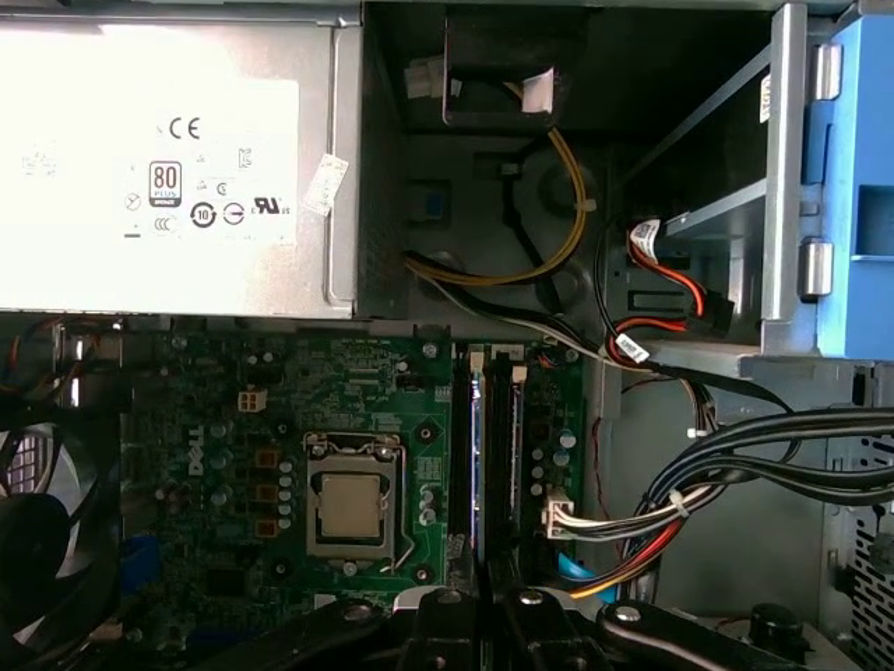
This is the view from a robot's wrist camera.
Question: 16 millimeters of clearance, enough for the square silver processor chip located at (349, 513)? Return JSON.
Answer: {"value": false}

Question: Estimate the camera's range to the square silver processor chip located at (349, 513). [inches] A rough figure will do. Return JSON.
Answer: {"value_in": 11}

